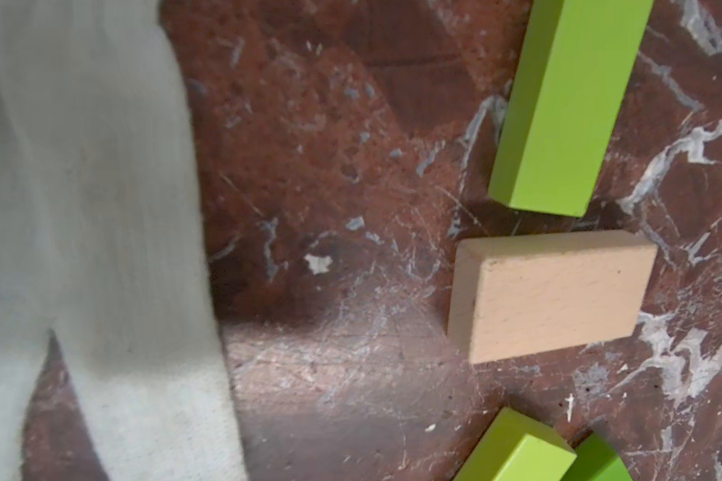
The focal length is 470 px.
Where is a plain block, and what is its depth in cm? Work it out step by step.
Pixel: (550, 296)
Opposite edges: (547, 233), (556, 350)
Apparent size = sqrt((556 - 547)**2 + (350 - 233)**2) = 117 px
Physical size ~ 3.2 cm
Depth = focal length * physical size / apparent size = 470 * 3.2 / 117 = 12.9 cm
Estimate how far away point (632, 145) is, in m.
0.136
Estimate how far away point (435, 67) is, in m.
0.105
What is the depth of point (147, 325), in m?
0.096
